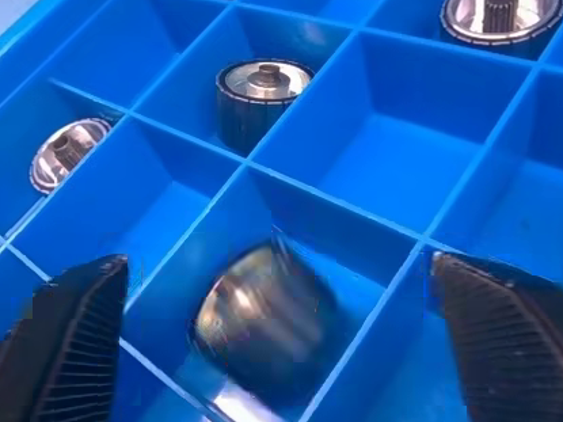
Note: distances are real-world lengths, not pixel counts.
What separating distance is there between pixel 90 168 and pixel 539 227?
0.422ft

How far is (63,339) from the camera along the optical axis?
0.07 meters

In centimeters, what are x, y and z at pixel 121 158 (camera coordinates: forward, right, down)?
(16.8, -5.2, -1.7)

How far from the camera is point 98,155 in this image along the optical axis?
161 millimetres

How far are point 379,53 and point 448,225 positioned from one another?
0.06m

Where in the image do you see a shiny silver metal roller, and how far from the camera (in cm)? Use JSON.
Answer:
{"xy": [263, 314], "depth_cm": 13.2}

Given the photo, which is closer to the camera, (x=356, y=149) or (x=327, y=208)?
(x=327, y=208)

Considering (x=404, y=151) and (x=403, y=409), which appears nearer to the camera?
(x=403, y=409)

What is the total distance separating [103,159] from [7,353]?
0.349 feet

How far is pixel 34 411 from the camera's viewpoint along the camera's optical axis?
5.7 cm

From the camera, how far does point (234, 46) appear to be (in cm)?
18.9

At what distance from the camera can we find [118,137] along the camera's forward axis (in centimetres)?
16.5

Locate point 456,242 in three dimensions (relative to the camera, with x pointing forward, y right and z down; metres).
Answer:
(0.138, 0.043, 0.008)

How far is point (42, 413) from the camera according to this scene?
59 millimetres

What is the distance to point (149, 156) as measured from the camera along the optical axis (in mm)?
177

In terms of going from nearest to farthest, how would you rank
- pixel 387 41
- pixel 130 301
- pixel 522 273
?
1. pixel 522 273
2. pixel 130 301
3. pixel 387 41

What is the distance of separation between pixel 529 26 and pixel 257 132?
84 mm

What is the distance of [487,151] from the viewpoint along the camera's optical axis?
131 mm
